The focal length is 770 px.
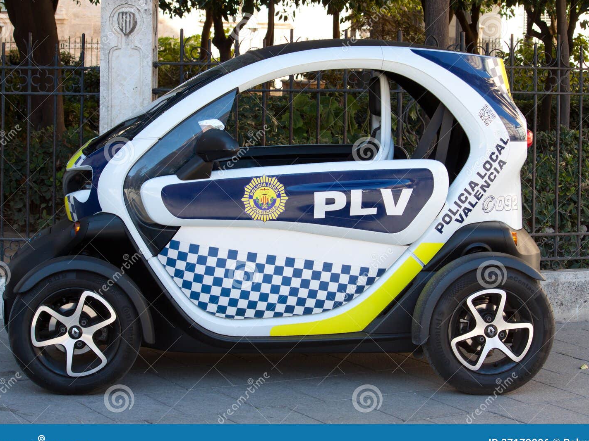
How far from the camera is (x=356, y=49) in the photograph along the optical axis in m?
4.21

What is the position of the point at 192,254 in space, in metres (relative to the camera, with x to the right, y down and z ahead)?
(-0.54, 0.18, 4.11)

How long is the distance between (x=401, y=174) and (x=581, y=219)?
282 cm

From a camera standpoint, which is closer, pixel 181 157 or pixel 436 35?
pixel 181 157

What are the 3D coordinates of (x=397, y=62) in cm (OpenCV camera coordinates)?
(56, -86, 421)

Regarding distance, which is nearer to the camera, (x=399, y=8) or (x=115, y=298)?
(x=115, y=298)

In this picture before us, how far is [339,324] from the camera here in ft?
13.7

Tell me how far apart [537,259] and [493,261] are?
0.44 meters

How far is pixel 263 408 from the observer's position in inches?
159

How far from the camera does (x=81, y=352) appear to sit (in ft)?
13.6

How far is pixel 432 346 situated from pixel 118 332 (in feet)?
5.48

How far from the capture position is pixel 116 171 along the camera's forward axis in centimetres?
409

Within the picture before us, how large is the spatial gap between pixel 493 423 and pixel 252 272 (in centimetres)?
144

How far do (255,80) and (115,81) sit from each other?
1.92 meters

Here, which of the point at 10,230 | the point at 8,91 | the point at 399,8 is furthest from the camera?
the point at 399,8

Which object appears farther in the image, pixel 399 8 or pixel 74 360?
pixel 399 8

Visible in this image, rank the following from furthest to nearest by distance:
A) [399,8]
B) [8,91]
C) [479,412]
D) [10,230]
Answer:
1. [399,8]
2. [10,230]
3. [8,91]
4. [479,412]

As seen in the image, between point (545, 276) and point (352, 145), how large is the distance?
1.95m

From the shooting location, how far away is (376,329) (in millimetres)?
4196

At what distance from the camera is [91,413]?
391cm

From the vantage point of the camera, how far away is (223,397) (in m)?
4.21

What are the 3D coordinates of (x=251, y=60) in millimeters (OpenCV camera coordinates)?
(-237, -879, 4252)

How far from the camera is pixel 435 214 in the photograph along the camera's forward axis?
4.16 metres
